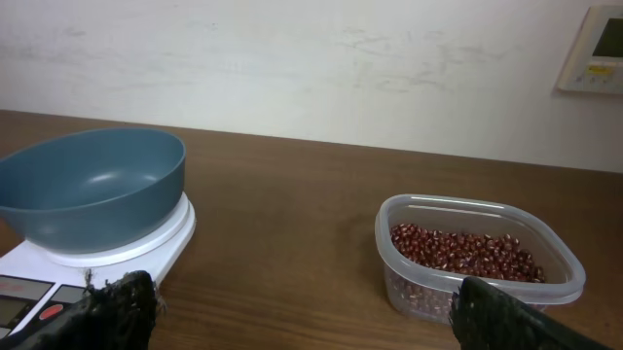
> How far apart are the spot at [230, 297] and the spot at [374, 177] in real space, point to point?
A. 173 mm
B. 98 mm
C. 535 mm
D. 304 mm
D. 304 mm
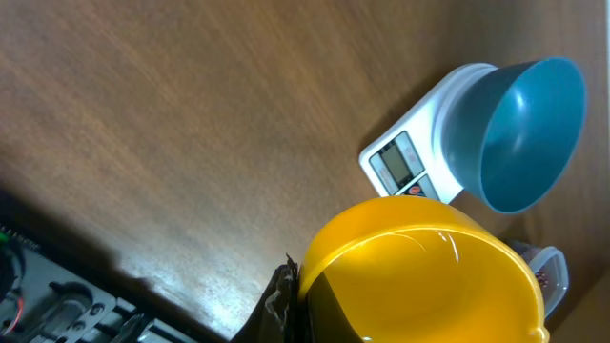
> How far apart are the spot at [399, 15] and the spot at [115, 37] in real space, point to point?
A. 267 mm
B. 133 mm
A. 267 mm
